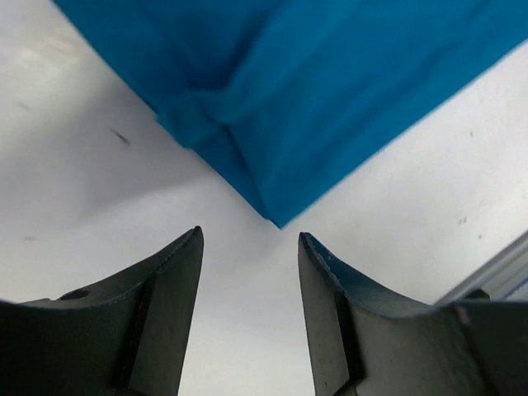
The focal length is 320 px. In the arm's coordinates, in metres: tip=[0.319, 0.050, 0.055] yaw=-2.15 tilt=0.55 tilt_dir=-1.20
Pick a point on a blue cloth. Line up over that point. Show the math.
Blue cloth: pixel (285, 91)
Spot straight below the gripper: (225, 196)
Gap right in the picture ~ 0.032 m
Gap up in the picture ~ 0.059 m
Picture right, in the arm's axes = (cos(yaw), sin(yaw)) = (cos(-2.15), sin(-2.15)) = (-0.547, -0.837)
Picture up, in the arm's axes = (-sin(yaw), cos(yaw)) = (0.837, -0.547)
Move = gap right * picture right + gap up * picture up = 0.032 * (-0.547, -0.837) + 0.059 * (0.837, -0.547) = (0.032, -0.059) m
New position = tip + move = (0.319, 0.050) + (0.032, -0.059) = (0.351, -0.009) m
Length of the move = sqrt(0.032**2 + (-0.059)**2) = 0.067 m
Lined up to begin with (within 0.02 m)? 0.067 >= 0.02, so no
